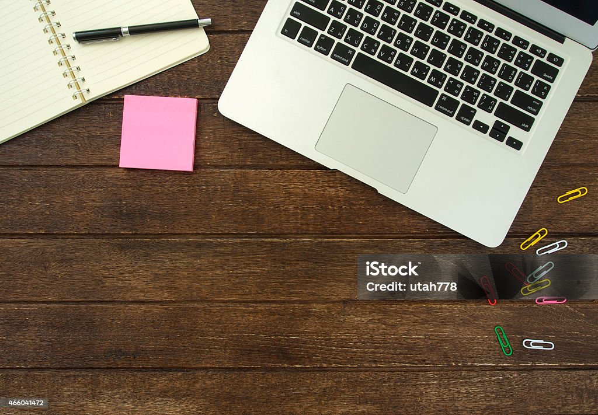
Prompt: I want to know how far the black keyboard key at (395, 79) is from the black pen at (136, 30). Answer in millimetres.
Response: approx. 272 millimetres

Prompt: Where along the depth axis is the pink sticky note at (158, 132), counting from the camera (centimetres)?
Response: approx. 58.1 centimetres

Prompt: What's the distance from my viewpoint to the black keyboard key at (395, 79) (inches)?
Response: approx. 21.7 inches

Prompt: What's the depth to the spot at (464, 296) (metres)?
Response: approx. 0.587 metres

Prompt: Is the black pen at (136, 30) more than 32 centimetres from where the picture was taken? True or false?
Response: true

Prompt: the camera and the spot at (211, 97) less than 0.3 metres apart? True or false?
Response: false

